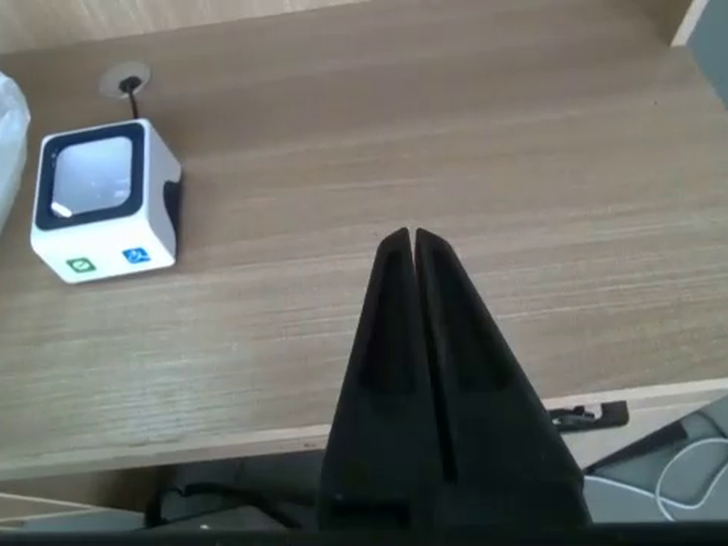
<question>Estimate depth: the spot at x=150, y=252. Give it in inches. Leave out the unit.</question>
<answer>15.5</answer>
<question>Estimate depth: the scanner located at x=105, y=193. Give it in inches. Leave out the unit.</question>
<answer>15.3</answer>
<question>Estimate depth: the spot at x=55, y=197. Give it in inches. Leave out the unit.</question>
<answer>15.0</answer>
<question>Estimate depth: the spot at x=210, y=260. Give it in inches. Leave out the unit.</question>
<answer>16.0</answer>
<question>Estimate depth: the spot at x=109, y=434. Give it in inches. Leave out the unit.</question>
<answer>13.6</answer>
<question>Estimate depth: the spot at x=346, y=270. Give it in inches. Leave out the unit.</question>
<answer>15.6</answer>
